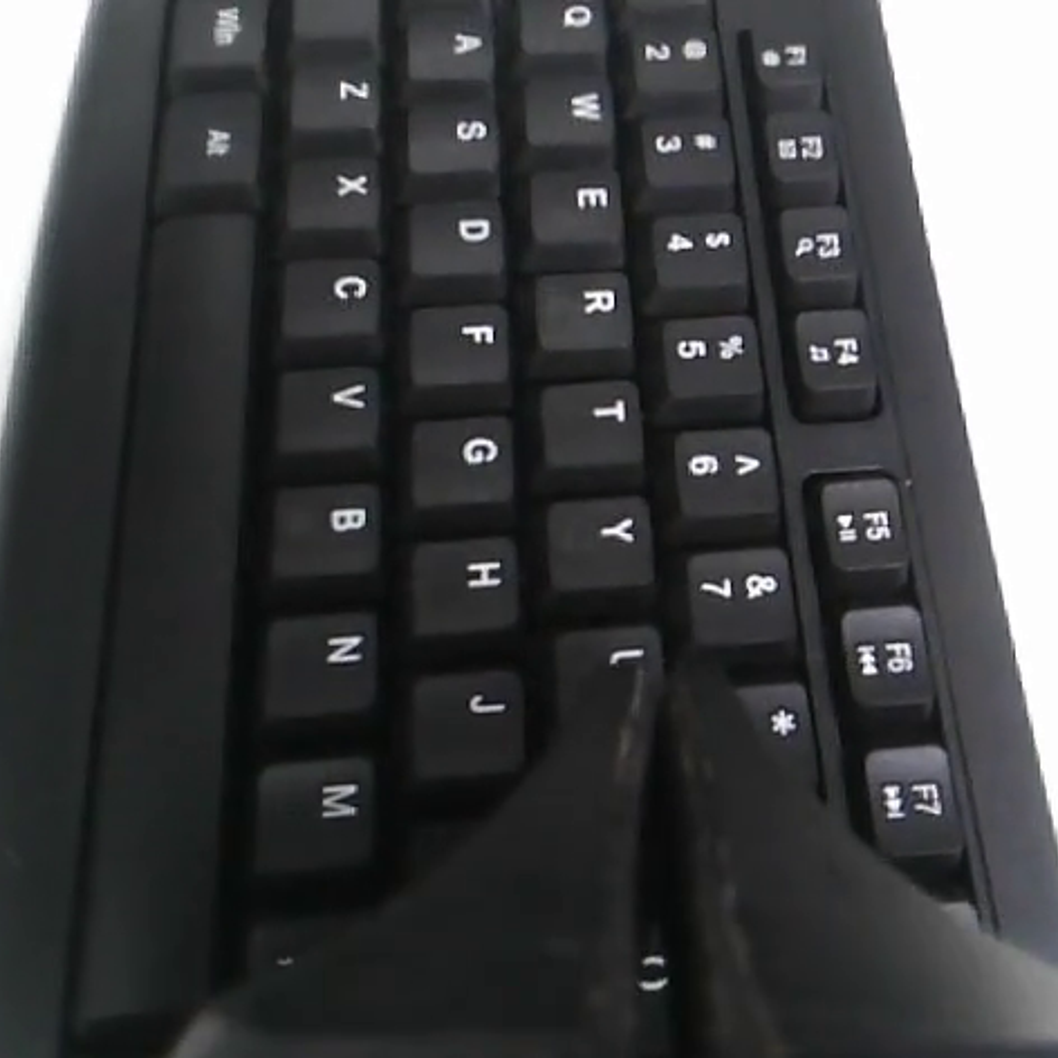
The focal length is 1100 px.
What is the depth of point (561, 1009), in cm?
5.4
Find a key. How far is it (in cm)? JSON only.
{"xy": [209, 155], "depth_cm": 17.8}
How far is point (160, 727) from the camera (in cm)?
14.4
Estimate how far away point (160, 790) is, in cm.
14.1
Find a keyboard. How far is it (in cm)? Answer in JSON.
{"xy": [483, 357], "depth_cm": 16.5}
